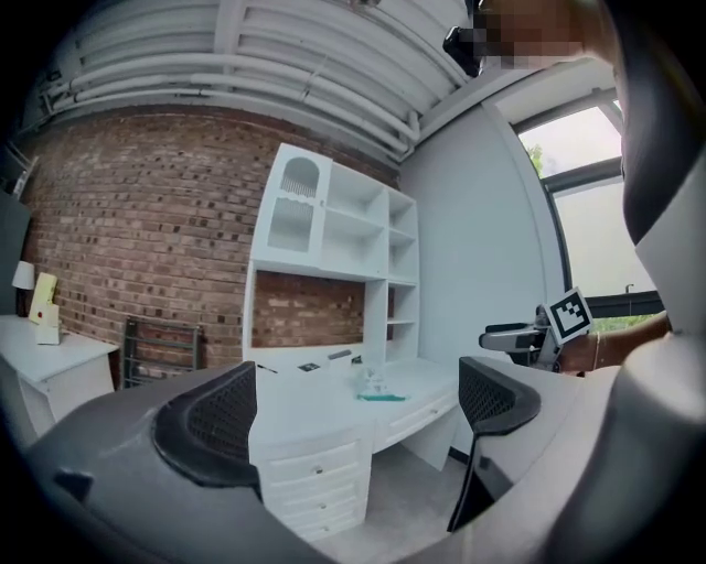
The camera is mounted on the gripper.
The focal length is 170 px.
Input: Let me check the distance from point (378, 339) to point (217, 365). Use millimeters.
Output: 952
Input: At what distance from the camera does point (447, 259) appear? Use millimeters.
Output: 1078
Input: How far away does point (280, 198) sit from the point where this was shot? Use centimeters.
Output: 68.6
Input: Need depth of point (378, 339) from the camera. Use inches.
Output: 38.0
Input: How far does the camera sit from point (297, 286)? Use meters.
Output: 1.007
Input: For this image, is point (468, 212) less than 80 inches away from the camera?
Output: yes
